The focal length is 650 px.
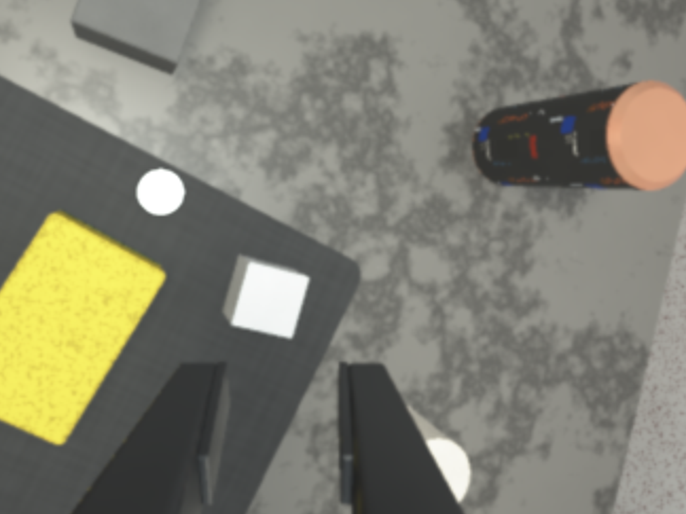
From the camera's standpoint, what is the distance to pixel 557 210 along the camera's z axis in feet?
1.50

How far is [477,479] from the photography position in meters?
0.46

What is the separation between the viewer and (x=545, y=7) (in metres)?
0.43

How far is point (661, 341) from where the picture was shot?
62.0 cm

